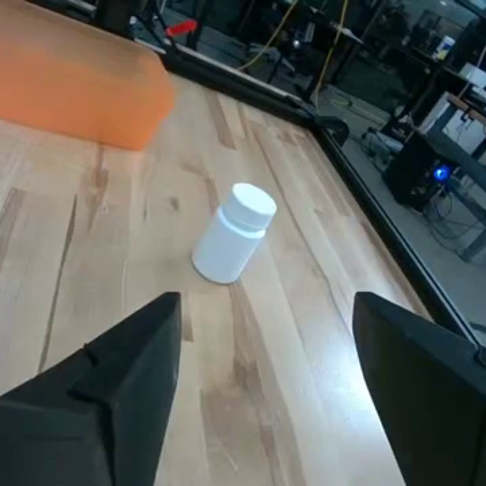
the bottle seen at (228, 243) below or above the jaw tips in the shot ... above
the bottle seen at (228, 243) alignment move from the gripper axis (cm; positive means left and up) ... 1.6, -5.8
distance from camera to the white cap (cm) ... 30.2
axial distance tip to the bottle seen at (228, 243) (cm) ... 20.0
